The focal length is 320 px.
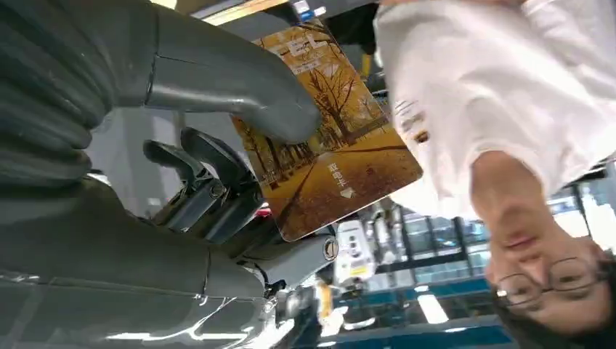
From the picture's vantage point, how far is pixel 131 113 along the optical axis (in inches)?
52.74

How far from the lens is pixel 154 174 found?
135.7 centimetres

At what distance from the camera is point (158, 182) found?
1.366 metres
